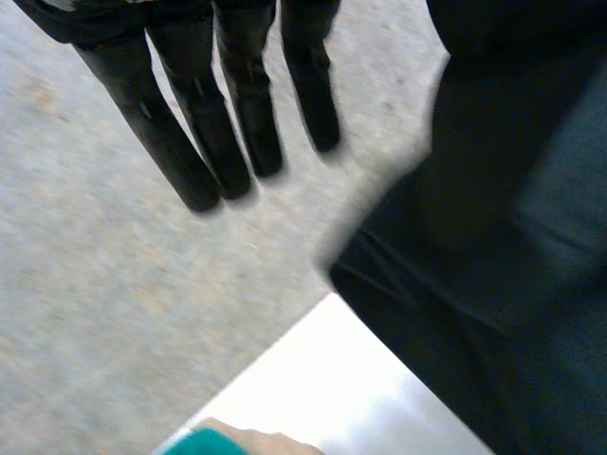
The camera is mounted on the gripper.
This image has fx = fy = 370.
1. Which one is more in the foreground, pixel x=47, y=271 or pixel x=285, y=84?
Pixel x=47, y=271 is closest.
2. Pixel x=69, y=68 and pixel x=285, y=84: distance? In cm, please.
Roughly 24.7 cm in a straight line.
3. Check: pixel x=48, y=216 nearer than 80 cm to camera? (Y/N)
Y
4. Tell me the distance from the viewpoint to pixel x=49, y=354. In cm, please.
The camera is 42.3 cm from pixel x=49, y=354.
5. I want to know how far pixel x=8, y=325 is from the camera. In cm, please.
Pixel x=8, y=325 sits about 40.7 cm away.
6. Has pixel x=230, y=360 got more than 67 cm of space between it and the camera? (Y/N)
N
